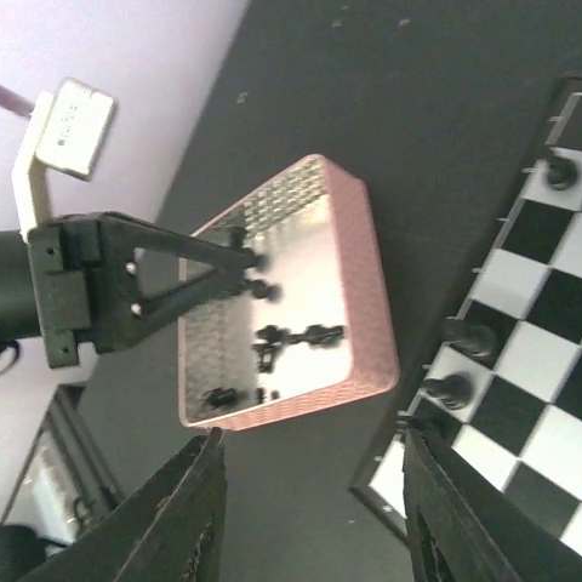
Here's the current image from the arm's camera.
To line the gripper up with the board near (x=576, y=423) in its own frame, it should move 125 millimetres to the right and 81 millimetres down.
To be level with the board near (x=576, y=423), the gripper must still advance 103 millimetres.
